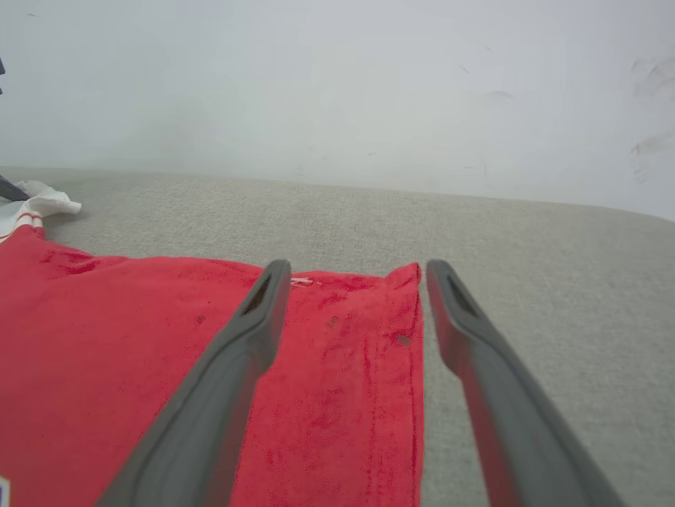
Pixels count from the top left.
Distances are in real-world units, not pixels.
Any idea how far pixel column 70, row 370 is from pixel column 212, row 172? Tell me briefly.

Estimated: 442 millimetres.

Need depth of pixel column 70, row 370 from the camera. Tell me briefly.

About 176 millimetres from the camera.

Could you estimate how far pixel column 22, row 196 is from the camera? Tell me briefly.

Close to 301 millimetres.

